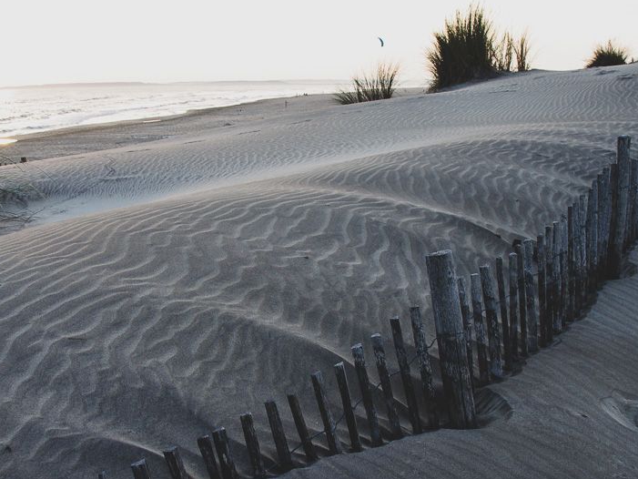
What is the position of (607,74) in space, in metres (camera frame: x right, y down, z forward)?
(6.30, -3.60, 14.52)

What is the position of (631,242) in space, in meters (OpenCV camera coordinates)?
(2.51, 0.03, 5.34)

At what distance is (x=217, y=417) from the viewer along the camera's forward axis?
9.99 ft

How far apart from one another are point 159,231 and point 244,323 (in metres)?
1.46

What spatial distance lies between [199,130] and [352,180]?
35.8 feet

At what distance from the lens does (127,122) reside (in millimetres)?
21783

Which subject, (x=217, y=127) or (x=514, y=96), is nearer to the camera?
(x=514, y=96)

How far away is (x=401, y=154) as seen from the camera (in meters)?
7.57

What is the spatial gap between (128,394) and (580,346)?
8.34ft

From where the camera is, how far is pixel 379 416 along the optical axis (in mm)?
3126

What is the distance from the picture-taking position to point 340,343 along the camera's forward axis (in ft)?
12.3

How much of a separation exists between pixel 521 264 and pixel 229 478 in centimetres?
196

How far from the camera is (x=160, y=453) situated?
2764 mm

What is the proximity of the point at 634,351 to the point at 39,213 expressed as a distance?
705cm

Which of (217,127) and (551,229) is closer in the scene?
(551,229)

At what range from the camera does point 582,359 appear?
372 cm

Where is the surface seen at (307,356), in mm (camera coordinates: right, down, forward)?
(-65, 633, 3557)

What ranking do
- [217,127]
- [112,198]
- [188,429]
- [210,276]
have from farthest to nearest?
[217,127] → [112,198] → [210,276] → [188,429]

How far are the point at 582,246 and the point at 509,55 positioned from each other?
15935 millimetres

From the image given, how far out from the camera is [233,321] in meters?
3.75

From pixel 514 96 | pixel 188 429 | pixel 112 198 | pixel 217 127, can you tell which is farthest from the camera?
pixel 217 127

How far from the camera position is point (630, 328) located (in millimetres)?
4159
